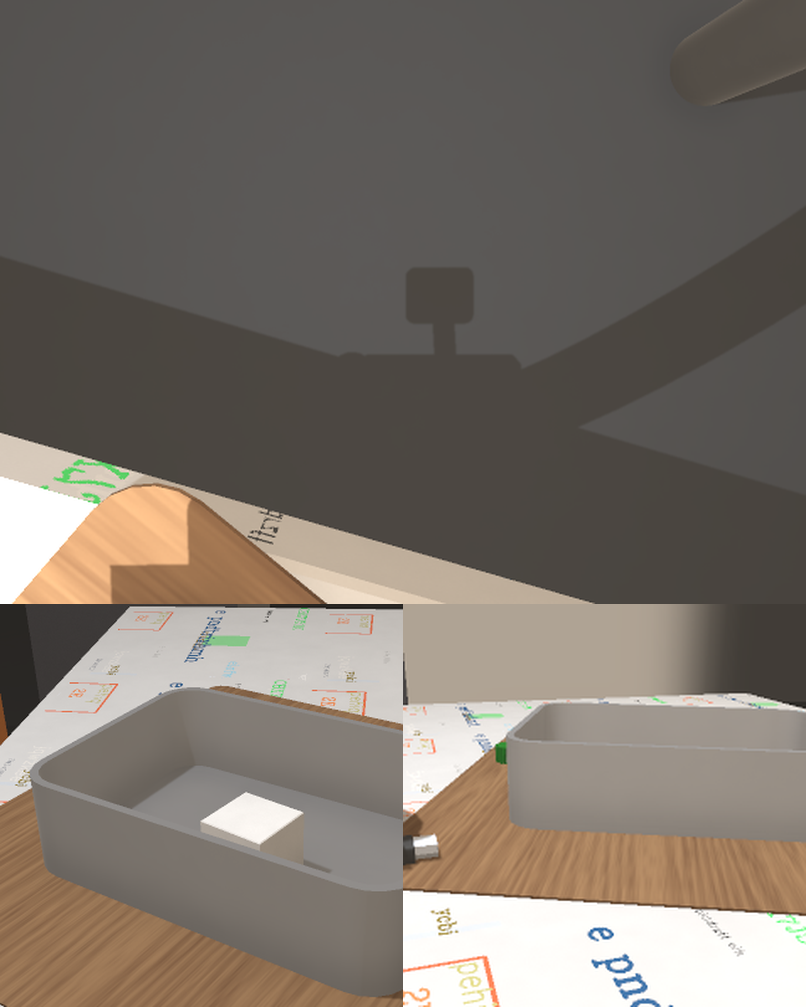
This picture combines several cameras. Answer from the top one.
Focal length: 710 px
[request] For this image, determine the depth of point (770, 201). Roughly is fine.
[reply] 899 mm
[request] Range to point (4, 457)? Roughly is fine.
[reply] 175 mm
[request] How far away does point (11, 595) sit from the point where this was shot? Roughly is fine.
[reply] 165 mm
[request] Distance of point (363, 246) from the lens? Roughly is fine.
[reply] 890 mm
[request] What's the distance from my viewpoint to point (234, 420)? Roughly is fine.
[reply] 906 mm
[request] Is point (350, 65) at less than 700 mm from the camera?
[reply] no
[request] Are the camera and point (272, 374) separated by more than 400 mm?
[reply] yes
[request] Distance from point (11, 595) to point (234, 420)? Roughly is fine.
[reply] 755 mm
